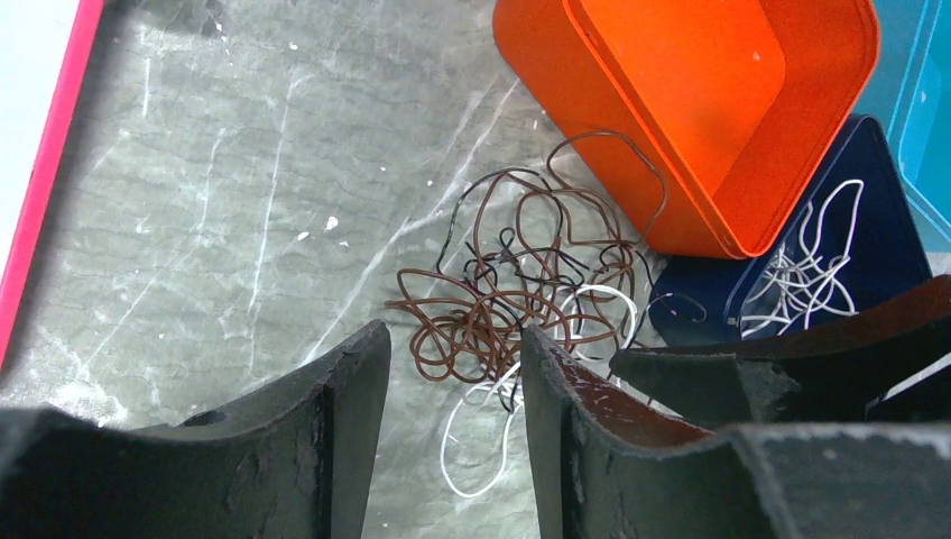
Question: Where along the depth axis is the dark blue tray at (886, 270), counting from the camera? (in centimetres)
Answer: ~37.8 centimeters

Question: How far back from the lens is the orange tray at (725, 79)? (in centimetres)
Answer: ~31.4 centimeters

Question: how far left-right is the orange tray at (725, 79) relative to the hand
(in centimetres)
Answer: 16.8 centimeters right

